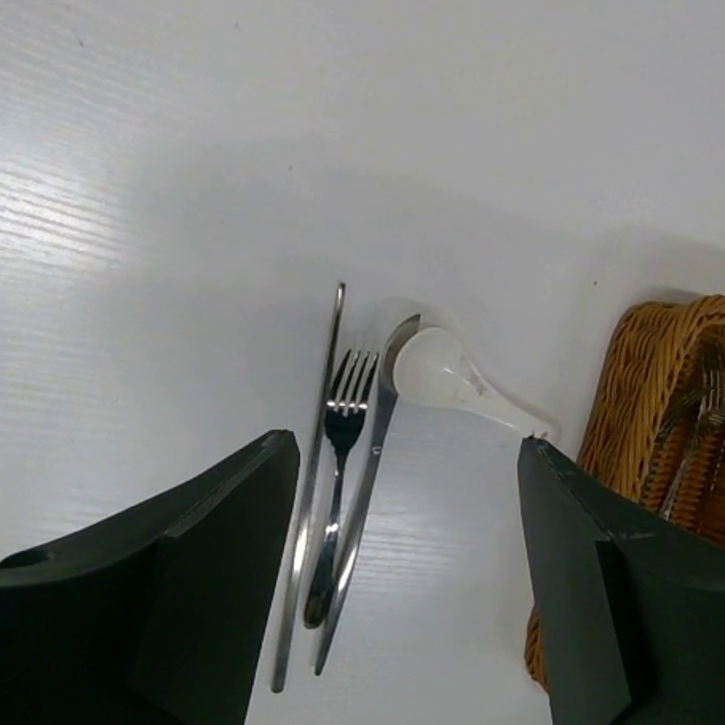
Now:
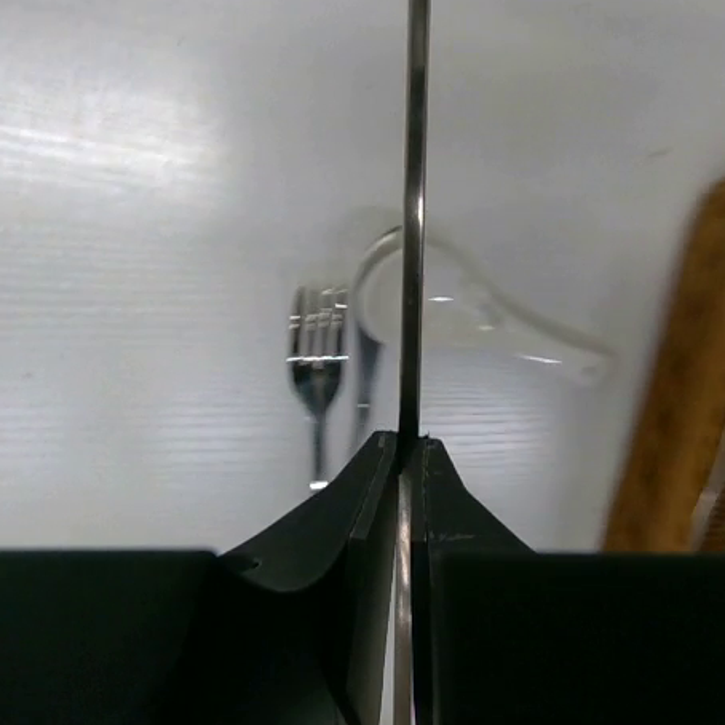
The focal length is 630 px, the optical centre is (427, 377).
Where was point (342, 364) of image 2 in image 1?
[366, 413]
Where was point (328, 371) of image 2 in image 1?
[354, 417]
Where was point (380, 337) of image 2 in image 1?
[401, 394]
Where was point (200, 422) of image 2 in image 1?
hidden
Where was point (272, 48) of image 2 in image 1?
[351, 182]
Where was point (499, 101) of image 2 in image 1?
[495, 236]
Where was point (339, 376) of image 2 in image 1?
[362, 422]
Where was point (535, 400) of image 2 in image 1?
[501, 458]
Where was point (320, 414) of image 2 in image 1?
[342, 455]
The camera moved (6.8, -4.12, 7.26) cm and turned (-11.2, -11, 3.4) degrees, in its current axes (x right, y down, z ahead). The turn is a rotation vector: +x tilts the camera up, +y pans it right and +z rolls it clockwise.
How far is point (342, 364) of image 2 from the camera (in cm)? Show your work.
In image 1: (366, 413)
Lens distortion: small
Corrected for the turn = (366, 413) rotated by (11.2, 11, -3.4) degrees = (486, 289)
Shift in x = 486 - 342 = 144 px
Pixels from centre = 486 - 427 = 59 px
Depth = (focal length × move right - pixels from centre × move ahead) / shift = (630 × 6.8 - 59 × 7.26) / 144 = (4284 - 428.34) / 144 = 3855.66 / 144 = 26.8 cm
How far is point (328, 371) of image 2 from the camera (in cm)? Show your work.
In image 1: (354, 417)
Lens distortion: small
Corrected for the turn = (354, 417) rotated by (11.2, 11, -3.4) degrees = (474, 294)
Shift in x = 474 - 328 = 146 px
Pixels from centre = 474 - 427 = 47 px
Depth = (focal length × move right - pixels from centre × move ahead) / shift = (630 × 6.8 - 47 × 7.26) / 146 = (4284 - 341.22) / 146 = 3942.78 / 146 = 27.0 cm
